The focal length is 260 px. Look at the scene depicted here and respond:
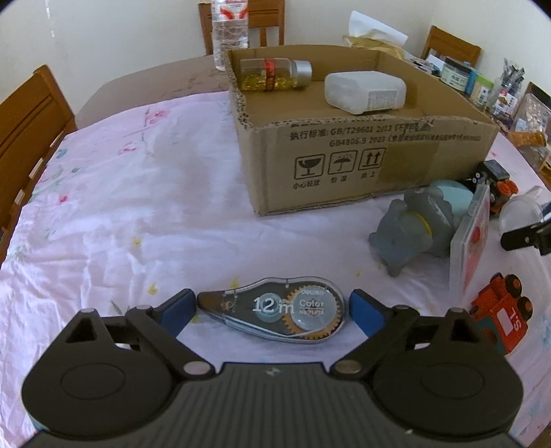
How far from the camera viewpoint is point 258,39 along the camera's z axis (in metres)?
0.96

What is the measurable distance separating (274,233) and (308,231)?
0.080 feet

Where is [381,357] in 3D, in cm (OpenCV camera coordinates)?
(3.1, 3.6, 6.3)

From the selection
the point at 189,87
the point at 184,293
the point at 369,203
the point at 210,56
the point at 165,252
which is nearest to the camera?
the point at 184,293

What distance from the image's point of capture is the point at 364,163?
6.74 inches

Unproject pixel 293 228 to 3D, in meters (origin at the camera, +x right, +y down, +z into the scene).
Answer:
(0.015, -0.002, 0.186)

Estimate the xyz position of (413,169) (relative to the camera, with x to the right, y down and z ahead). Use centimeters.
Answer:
(11.8, -5.2, 18.7)

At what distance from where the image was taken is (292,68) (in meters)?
0.29

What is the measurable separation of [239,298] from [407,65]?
0.37 m

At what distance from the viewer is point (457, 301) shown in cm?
14.4

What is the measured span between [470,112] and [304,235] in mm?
237

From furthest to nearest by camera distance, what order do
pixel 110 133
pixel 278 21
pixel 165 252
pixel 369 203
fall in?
pixel 278 21
pixel 110 133
pixel 369 203
pixel 165 252

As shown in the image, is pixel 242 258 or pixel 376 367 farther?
pixel 242 258

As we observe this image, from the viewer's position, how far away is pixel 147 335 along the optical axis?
0.237 ft

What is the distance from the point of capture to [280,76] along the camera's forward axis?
0.937ft

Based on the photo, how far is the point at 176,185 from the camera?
0.688 ft

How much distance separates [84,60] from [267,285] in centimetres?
142.2

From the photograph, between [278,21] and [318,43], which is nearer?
[278,21]

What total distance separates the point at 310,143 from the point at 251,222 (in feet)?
0.24

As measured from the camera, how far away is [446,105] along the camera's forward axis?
23.1 cm

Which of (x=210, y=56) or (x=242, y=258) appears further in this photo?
(x=210, y=56)

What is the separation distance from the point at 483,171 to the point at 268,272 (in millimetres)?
238

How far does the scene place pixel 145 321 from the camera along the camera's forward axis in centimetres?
8.0
